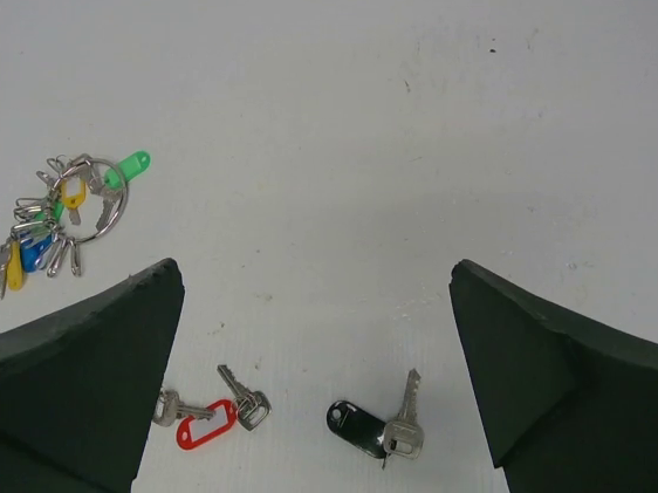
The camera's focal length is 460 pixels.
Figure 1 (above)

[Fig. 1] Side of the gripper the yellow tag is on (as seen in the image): left
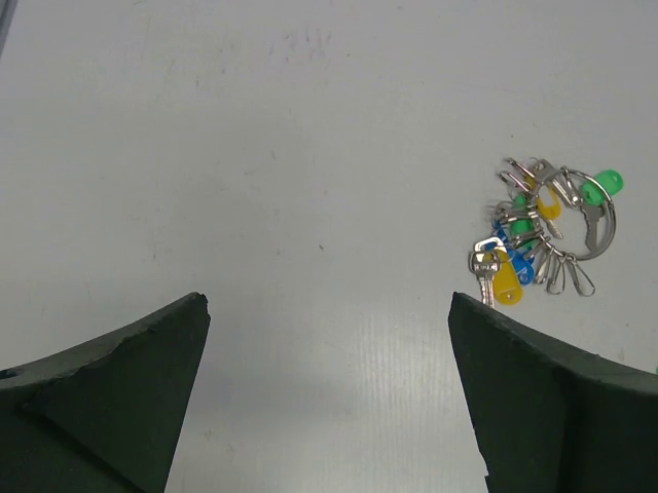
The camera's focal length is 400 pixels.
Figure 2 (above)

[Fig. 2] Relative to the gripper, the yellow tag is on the right.
